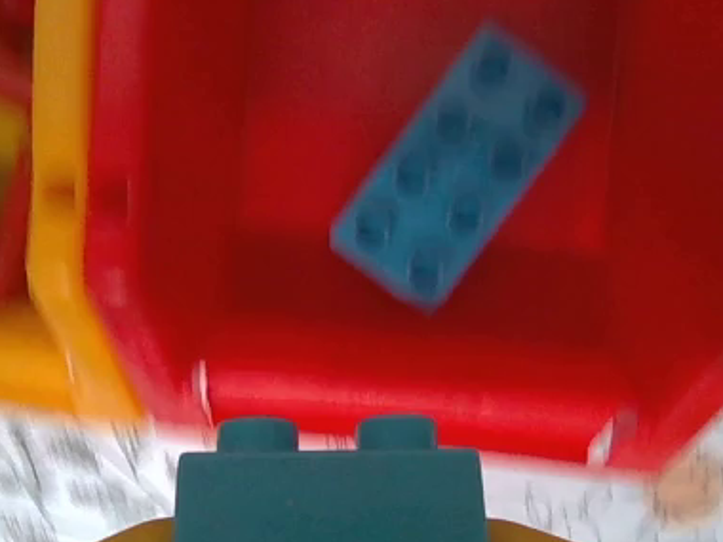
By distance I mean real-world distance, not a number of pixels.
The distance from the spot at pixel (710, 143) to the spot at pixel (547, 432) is 3 in.
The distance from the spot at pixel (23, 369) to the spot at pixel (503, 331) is 5 in.
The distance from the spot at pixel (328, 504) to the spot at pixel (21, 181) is 5 in.
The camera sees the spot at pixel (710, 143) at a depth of 6 in.
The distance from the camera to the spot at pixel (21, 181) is 7 in.
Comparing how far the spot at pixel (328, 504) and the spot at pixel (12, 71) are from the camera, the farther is the spot at pixel (12, 71).
